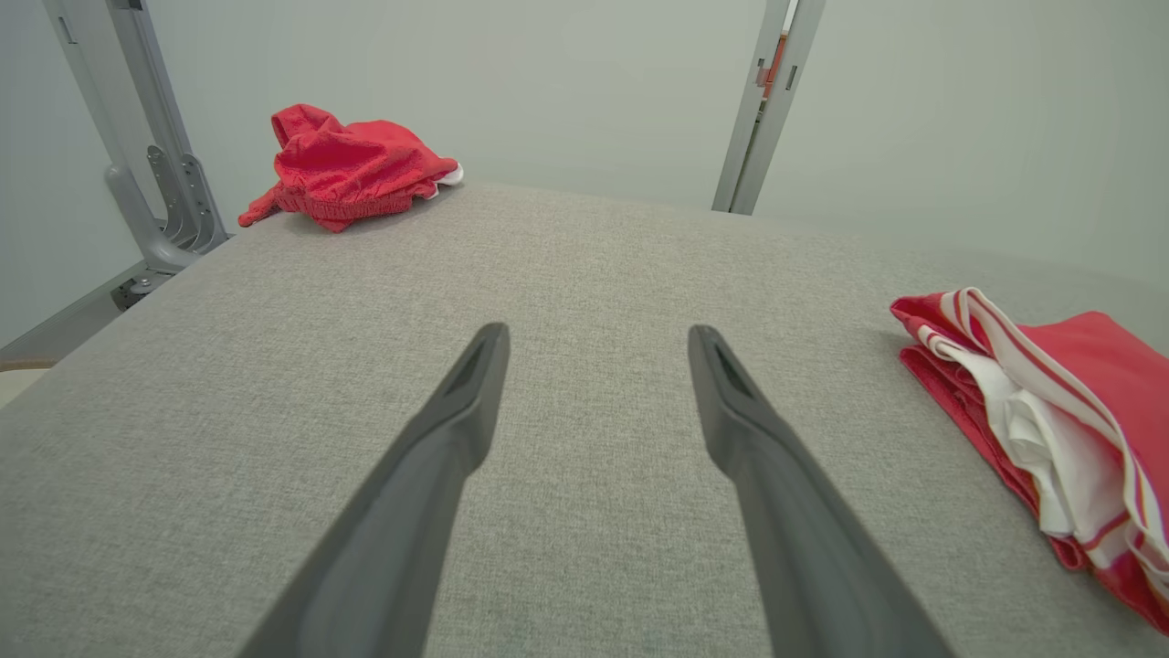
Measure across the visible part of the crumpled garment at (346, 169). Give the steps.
Real span ≈ 17.1 cm
Opposite edges: (273, 165), (463, 177)
Span in pixels = √((463 - 273)² + (177 - 165)²) = 190 px
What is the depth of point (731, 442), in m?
0.079
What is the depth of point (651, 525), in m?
0.194
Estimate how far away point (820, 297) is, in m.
0.341
